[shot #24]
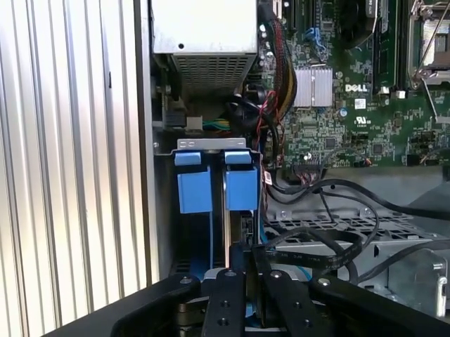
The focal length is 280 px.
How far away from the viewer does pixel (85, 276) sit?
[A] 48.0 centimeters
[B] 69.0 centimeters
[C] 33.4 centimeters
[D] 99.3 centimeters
C
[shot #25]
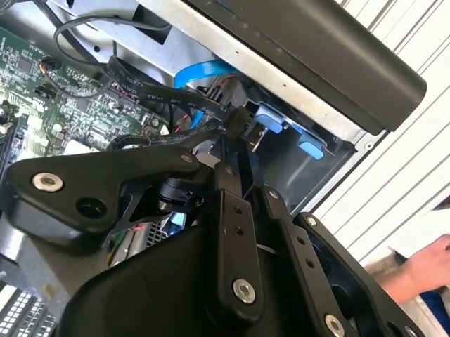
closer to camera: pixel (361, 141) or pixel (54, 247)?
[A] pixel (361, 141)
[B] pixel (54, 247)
B
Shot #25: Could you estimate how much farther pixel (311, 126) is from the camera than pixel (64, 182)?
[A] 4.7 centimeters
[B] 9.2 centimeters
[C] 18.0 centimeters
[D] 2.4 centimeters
B
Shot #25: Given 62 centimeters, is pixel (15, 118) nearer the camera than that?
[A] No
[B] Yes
B
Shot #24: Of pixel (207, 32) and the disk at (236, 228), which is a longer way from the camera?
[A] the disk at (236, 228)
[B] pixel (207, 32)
A
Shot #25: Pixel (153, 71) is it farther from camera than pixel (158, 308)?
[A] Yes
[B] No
A
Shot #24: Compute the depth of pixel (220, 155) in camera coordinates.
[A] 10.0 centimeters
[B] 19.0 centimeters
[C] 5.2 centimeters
B
